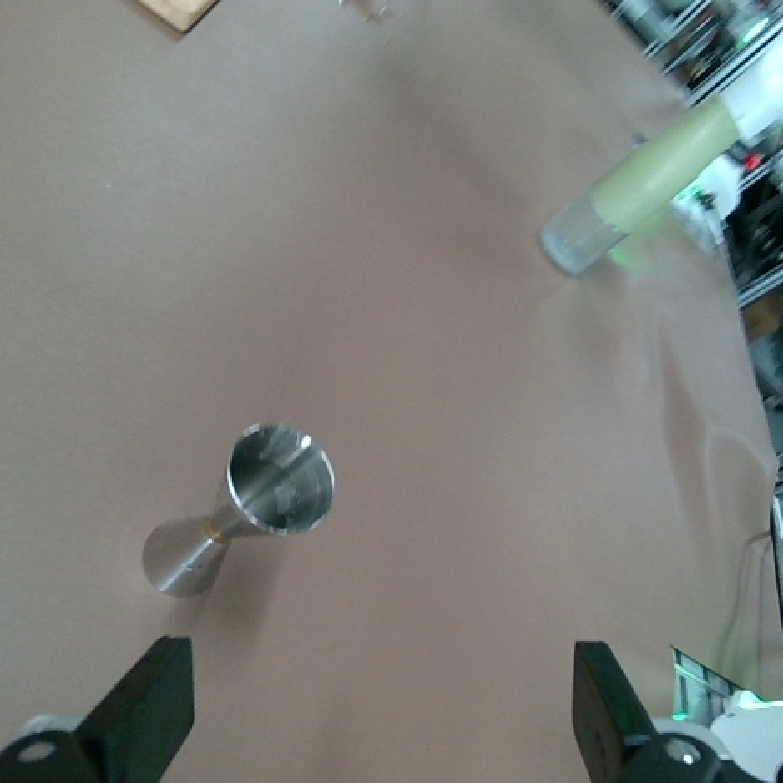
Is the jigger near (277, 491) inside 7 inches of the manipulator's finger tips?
Yes
